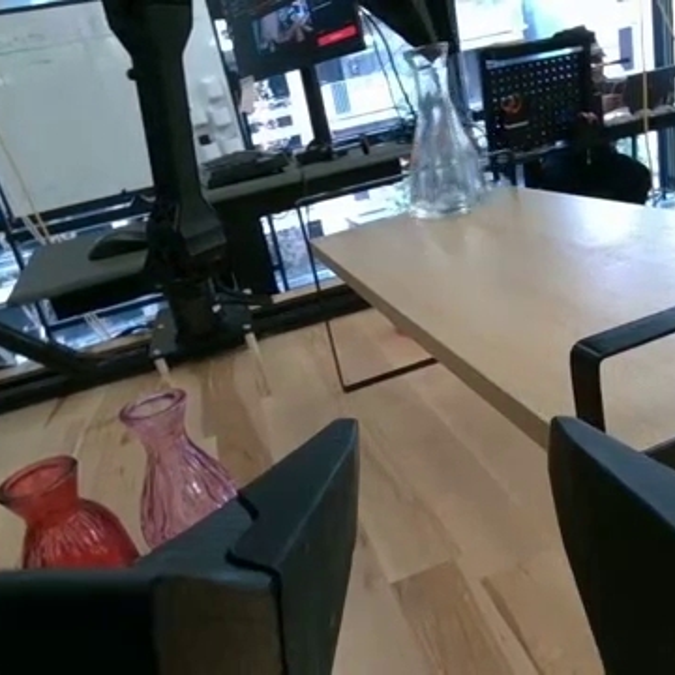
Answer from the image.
the red vase @ [77, 537] forward offset from the gripper tips along the approach axis: 147 mm
the red vase @ [77, 537] horizontal side vs hand: Left
Image-frame vertical shift to point the jaws at the red vase @ [77, 537]: Down
